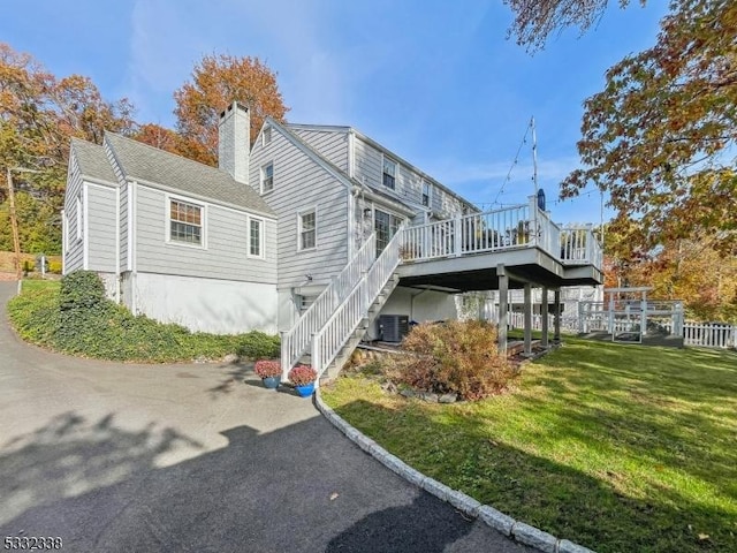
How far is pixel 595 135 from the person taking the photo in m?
7.33

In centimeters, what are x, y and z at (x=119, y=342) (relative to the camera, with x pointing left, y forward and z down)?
(607, 875, 161)

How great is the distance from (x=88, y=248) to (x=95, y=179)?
6.45 feet

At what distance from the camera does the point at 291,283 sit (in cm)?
1282

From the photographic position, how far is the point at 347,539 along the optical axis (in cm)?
268

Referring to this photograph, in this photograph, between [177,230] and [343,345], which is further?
[177,230]

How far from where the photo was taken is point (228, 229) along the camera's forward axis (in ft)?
39.7

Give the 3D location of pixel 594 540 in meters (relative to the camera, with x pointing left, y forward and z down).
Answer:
(-1.58, 2.51, 1.85)

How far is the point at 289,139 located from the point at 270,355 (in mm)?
7733

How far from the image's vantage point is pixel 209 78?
885 inches

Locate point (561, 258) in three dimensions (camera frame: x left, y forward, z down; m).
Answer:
(-5.09, 9.49, -0.47)

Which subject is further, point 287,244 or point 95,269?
point 287,244

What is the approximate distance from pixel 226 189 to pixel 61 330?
6.43 meters

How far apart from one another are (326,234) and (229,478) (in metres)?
8.74

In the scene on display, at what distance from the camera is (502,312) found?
7.59 m

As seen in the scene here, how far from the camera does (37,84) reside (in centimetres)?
2109

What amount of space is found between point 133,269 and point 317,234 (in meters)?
5.31

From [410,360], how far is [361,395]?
120 centimetres

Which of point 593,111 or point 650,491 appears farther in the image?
point 593,111

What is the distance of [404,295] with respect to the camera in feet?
42.2

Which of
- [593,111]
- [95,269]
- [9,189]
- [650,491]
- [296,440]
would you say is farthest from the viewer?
[9,189]

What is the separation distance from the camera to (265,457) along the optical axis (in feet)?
13.3

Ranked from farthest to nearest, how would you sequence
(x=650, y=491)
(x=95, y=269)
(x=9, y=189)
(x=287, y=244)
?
(x=9, y=189), (x=287, y=244), (x=95, y=269), (x=650, y=491)
